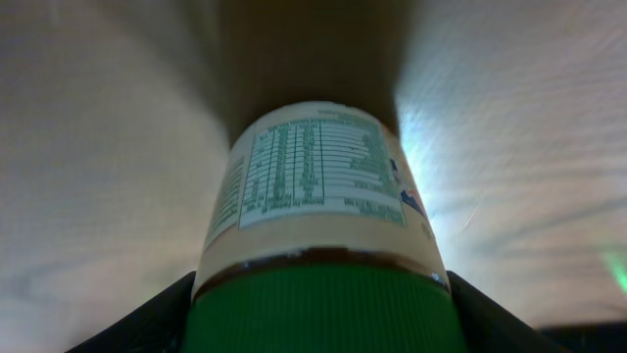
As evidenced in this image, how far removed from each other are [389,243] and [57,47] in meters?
0.105

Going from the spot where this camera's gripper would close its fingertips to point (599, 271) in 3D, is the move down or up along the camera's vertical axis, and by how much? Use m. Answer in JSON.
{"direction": "down", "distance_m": 0.025}

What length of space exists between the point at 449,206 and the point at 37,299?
0.279 meters

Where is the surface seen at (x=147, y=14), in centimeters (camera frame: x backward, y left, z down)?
(-8.3, 4.5, -4.3)

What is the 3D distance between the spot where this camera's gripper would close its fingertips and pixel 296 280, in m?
0.041

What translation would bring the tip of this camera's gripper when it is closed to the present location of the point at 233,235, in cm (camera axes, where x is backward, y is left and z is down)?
(2.6, 1.7, -2.1)

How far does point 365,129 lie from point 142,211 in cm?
11.3

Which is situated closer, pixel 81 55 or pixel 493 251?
pixel 81 55

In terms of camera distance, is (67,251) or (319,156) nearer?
(319,156)

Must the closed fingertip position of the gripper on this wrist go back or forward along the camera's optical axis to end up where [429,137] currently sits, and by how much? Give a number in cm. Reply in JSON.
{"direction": "forward", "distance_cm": 2.0}

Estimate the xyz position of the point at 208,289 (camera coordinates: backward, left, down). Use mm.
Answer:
(-65, 22, 23)

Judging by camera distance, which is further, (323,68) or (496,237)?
(496,237)

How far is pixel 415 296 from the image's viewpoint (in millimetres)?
61

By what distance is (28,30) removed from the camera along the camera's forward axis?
0.086m

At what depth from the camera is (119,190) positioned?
0.446 ft

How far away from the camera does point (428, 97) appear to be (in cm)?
10.3

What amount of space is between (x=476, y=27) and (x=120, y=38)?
9.8cm

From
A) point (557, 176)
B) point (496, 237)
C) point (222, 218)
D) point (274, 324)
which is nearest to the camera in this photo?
point (274, 324)

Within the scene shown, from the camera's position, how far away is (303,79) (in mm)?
98

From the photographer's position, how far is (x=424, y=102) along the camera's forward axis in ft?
0.341

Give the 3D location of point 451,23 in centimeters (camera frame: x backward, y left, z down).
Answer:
(-8.5, -3.7, -4.1)

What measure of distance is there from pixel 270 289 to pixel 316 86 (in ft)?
0.212

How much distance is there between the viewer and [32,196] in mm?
138

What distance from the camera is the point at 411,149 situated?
119 millimetres

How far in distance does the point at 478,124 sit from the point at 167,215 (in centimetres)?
13.8

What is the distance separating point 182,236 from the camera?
16.4 centimetres

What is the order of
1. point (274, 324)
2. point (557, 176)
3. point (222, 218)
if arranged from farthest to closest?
point (557, 176) → point (222, 218) → point (274, 324)
